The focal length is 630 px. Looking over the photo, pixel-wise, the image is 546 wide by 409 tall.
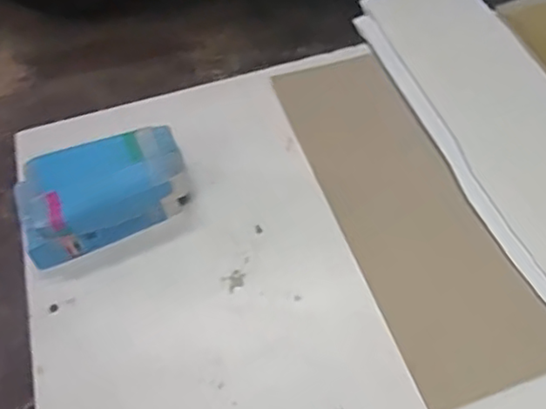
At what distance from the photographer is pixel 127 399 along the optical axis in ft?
1.777

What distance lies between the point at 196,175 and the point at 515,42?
37.5 cm

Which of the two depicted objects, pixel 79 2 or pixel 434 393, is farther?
pixel 79 2

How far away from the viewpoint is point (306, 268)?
1.964ft

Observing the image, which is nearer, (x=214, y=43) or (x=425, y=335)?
(x=425, y=335)

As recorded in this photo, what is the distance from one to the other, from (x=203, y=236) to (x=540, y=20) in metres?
0.474

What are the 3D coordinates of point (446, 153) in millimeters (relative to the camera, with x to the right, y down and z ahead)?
(175, -52, 634)

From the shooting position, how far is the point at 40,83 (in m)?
1.771

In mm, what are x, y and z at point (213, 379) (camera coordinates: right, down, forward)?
(-51, 152, 546)

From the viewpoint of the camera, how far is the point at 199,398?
1.771ft

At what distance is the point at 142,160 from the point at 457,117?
1.140ft

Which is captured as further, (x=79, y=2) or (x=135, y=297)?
(x=79, y=2)

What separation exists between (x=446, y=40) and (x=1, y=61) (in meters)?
1.476

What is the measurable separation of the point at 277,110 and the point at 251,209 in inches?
5.21

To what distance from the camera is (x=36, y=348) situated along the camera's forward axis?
57.6 cm

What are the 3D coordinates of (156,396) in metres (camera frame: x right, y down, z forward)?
(-0.100, 0.164, 0.542)

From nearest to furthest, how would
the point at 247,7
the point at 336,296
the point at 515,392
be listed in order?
the point at 515,392 → the point at 336,296 → the point at 247,7

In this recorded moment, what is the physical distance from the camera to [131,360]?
0.562 meters

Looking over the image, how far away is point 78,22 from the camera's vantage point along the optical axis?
71.44 inches

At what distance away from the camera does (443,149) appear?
0.638 meters

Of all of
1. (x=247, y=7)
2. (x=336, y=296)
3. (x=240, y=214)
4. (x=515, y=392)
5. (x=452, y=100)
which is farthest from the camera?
(x=247, y=7)

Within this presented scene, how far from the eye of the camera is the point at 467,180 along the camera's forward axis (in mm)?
620

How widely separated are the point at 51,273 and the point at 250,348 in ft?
0.706
